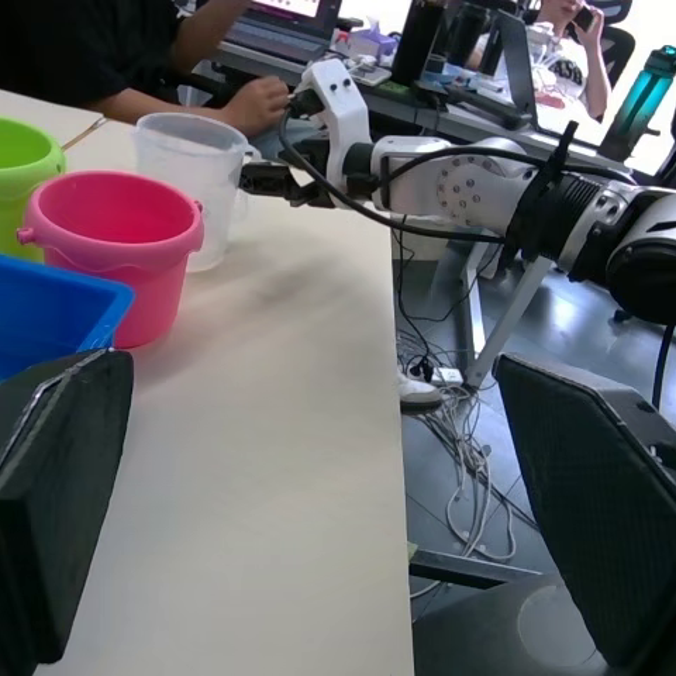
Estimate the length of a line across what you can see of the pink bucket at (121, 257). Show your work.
Actual span ≈ 9.5 cm
Edge pixels: (24, 223), (183, 280)
Apparent span = √((183 - 24)² + (280 - 223)²) = 169 px
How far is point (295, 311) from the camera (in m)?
0.433
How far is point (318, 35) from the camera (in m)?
1.354
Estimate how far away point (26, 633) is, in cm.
6.5
